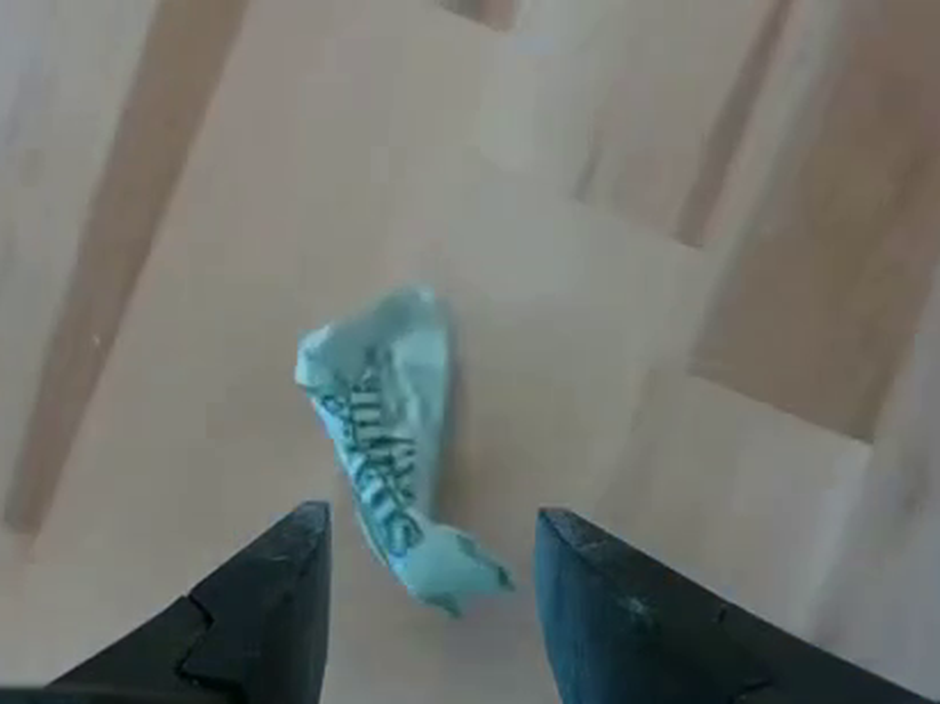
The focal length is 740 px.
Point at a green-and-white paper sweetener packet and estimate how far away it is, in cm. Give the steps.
Location: (373, 369)
Endpoints: (357, 316), (480, 594)
Span in pixels = √((480 − 357)² + (594 − 316)²) = 304 px
Real span ≈ 5.0 cm
Distance from the camera = focal length × real span / span in pixels = 740 × 5.0 / 304 = 12.2 cm
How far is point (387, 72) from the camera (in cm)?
12.9
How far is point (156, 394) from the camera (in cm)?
12.6
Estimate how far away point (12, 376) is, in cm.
12.4
